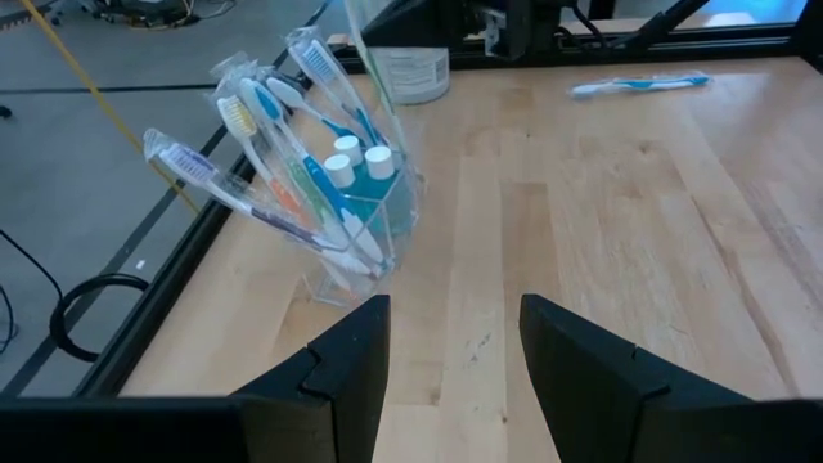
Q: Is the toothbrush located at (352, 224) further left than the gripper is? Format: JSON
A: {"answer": true}
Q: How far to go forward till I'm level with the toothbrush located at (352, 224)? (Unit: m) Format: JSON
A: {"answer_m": 0.227}
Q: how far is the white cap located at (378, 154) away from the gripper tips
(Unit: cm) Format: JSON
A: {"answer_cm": 26.2}
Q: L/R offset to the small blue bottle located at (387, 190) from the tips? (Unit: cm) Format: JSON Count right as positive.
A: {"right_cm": -3.4}
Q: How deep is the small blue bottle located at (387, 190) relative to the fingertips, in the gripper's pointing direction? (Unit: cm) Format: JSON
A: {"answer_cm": 25.1}
